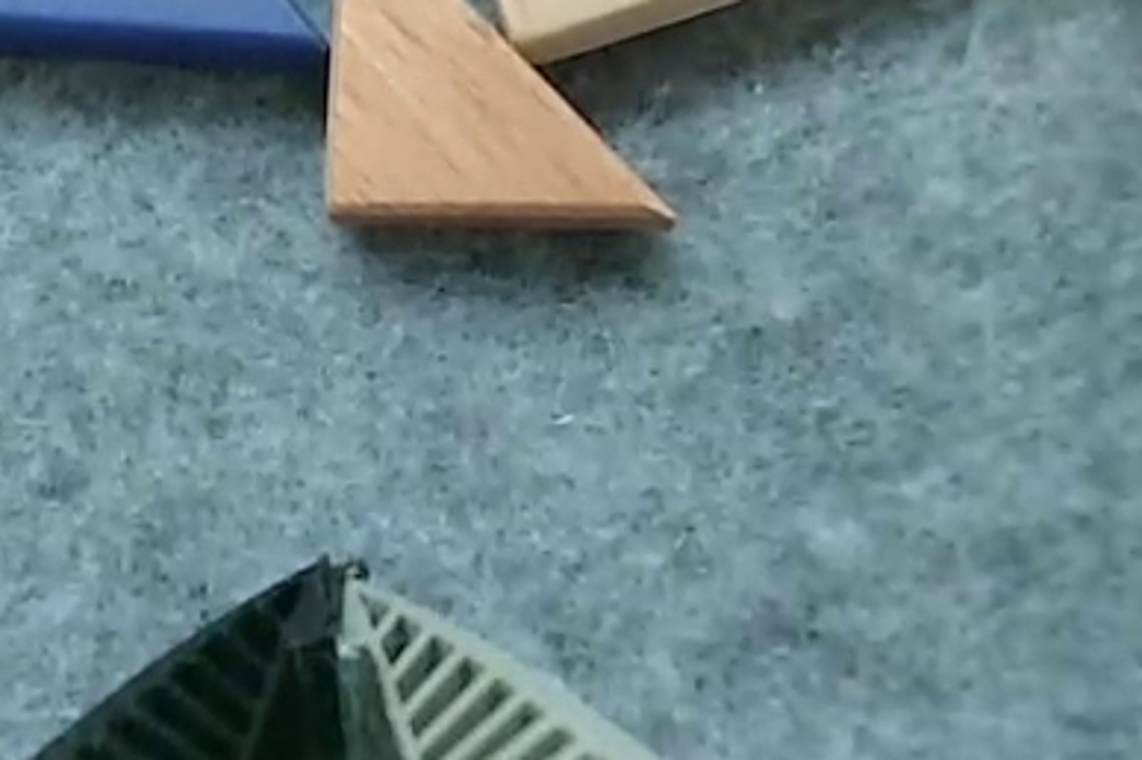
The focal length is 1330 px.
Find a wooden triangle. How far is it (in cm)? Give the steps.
Pixel: (457, 116)
Edges: (337, 219), (511, 48)
Span in the image = sqrt((511 - 337)^2 + (219 - 48)^2) = 244 px
True span ≈ 2.4 cm
Distance from the camera = focal length * true span / span in the image = 1330 * 2.4 / 244 = 13.1 cm
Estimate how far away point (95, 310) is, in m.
0.143
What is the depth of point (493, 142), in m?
0.129
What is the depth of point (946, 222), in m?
0.131
